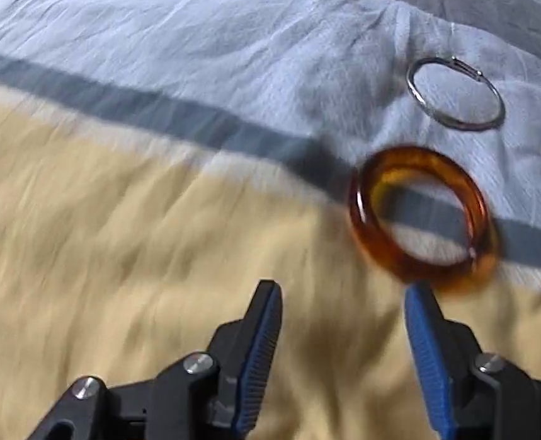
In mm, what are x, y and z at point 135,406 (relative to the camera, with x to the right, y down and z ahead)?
(-31, 40, 74)

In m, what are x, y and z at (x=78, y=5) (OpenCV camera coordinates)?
(-0.159, -0.158, 0.241)

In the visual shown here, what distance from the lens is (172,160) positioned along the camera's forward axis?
17.9cm

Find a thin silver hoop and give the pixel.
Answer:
(455,92)

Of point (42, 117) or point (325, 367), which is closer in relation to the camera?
point (325, 367)

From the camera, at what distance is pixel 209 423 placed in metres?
0.070

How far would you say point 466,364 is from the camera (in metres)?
0.073

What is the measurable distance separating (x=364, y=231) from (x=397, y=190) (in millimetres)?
35

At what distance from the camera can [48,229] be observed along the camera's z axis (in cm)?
16.2

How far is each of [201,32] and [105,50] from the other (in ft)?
0.210

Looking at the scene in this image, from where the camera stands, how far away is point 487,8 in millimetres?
281

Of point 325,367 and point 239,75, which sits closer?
point 325,367

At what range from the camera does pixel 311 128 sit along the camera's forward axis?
191 mm

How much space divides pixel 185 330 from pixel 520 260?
0.164m

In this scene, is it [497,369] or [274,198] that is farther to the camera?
[274,198]

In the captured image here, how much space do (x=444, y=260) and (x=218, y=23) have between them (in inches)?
7.85

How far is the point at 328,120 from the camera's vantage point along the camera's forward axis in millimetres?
196

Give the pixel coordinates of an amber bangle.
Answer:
[419,225]

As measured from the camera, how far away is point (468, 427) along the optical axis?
0.061 metres
